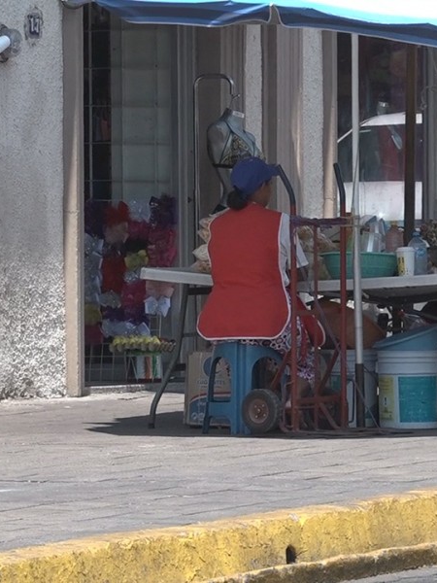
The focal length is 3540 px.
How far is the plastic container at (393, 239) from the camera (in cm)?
1858.6
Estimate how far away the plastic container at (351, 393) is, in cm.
1779.7
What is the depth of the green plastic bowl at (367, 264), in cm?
1756.7
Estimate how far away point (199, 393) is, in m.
18.069
